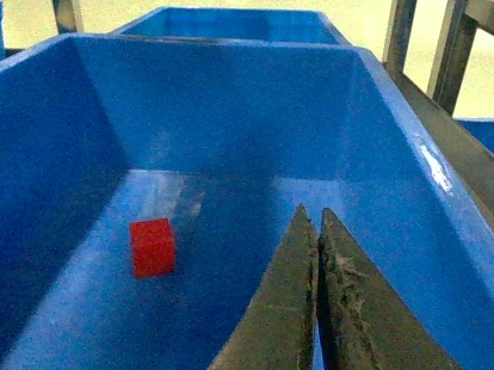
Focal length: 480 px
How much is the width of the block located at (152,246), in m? about 0.037 m
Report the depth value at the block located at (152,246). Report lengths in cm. about 41.1 cm
